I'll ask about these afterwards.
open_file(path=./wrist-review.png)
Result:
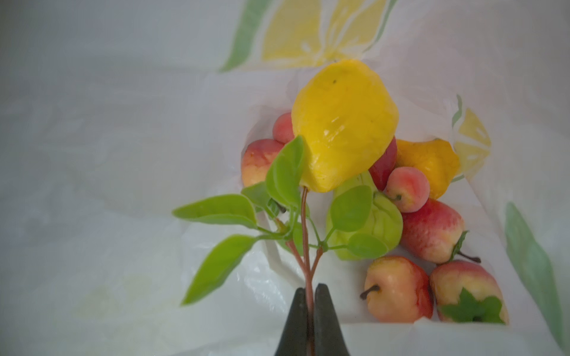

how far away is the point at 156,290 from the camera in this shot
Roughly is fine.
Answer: 0.16 m
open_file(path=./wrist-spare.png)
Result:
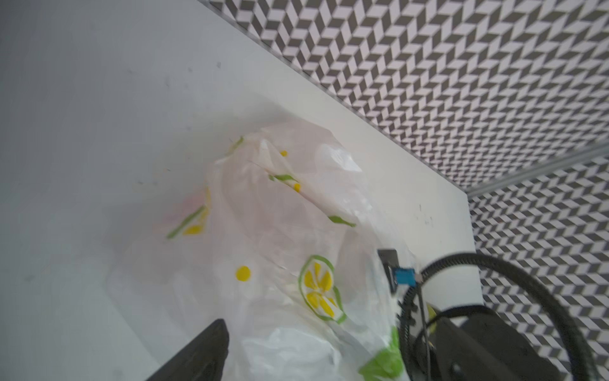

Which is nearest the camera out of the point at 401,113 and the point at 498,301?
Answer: the point at 401,113
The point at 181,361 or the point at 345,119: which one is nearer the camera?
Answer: the point at 181,361
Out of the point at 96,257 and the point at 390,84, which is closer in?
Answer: the point at 96,257
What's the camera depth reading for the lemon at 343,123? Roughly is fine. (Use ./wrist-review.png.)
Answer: 0.10 m
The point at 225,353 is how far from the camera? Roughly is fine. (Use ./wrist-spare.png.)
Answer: 0.09 m
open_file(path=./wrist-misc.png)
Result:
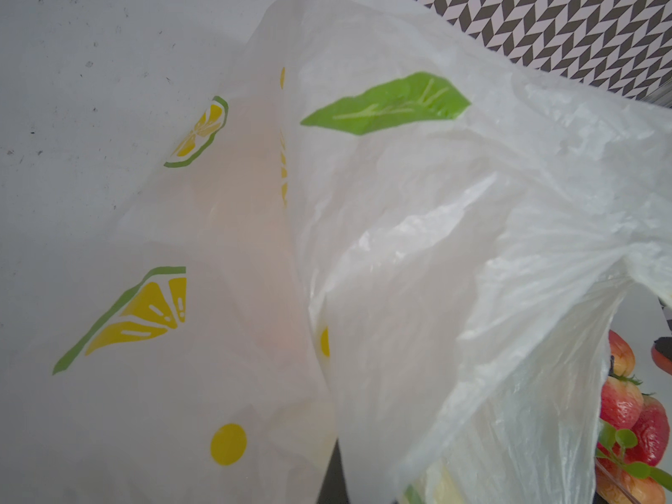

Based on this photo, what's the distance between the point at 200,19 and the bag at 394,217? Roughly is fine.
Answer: 0.38 m
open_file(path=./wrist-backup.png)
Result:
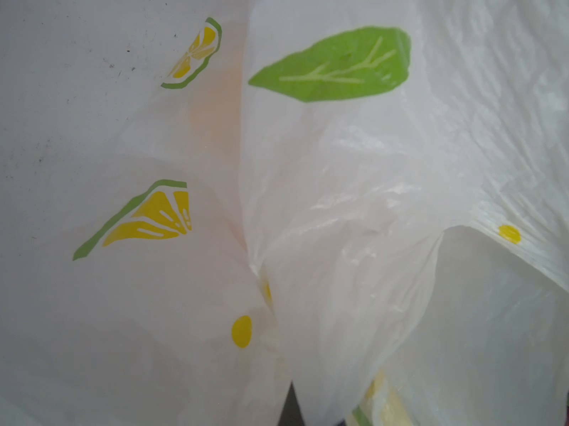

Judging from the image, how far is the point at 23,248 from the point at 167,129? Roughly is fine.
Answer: 0.13 m
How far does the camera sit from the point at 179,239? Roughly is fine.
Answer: 0.19 m
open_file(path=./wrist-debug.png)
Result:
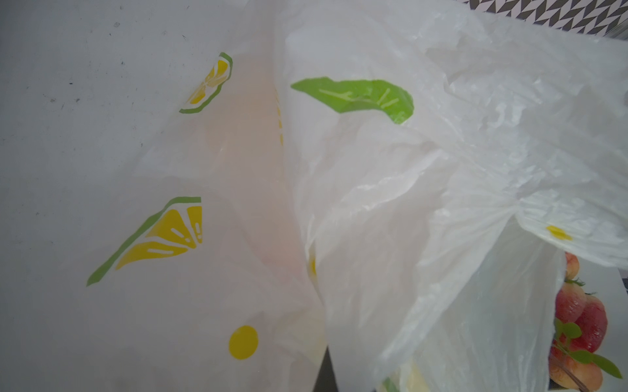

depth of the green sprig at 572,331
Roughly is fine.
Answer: 0.26 m
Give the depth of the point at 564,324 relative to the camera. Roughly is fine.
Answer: 0.26 m
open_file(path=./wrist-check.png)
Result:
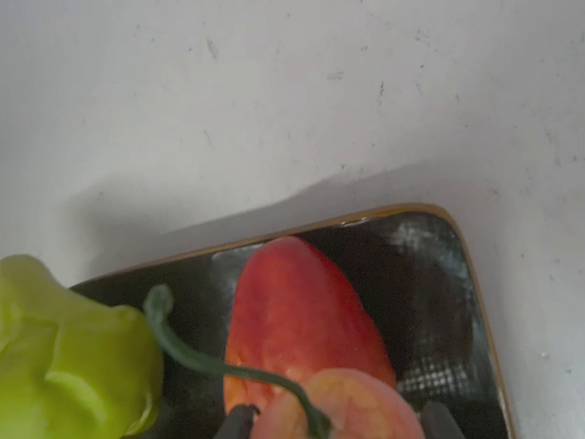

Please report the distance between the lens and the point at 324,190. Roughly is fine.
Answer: 0.17 m
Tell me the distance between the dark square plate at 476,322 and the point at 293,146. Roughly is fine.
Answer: 0.09 m
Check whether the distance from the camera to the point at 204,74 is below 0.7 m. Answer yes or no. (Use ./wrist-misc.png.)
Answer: yes
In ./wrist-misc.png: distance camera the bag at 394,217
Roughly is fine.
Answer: 0.07 m
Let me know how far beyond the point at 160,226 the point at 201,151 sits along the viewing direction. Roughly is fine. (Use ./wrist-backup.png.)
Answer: 0.03 m
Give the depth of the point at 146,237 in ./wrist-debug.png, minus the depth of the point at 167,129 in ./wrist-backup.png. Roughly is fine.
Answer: -0.03 m
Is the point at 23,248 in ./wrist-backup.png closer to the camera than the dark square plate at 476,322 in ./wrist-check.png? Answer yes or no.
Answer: no
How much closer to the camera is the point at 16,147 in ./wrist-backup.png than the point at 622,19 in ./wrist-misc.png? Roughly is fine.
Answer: 0.31 m
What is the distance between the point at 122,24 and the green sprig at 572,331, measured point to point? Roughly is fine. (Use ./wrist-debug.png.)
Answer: 0.59 m
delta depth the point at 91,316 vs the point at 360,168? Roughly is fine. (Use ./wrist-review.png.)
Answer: 0.04 m
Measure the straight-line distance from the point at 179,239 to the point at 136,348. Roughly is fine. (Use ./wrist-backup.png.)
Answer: 0.07 m
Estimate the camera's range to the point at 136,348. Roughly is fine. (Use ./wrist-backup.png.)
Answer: 0.16 m
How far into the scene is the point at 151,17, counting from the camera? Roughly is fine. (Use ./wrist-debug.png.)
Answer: 0.24 m
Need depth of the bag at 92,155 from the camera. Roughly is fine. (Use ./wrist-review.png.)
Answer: 0.20 m
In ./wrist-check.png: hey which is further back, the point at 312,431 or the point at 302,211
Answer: the point at 302,211
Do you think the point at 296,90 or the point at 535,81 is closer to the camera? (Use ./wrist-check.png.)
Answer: the point at 535,81
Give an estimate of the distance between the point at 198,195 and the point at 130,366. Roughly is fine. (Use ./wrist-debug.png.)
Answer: 0.13 m
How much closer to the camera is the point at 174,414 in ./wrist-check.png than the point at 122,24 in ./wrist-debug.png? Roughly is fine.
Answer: 0.05 m
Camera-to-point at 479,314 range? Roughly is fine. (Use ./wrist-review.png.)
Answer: 0.15 m
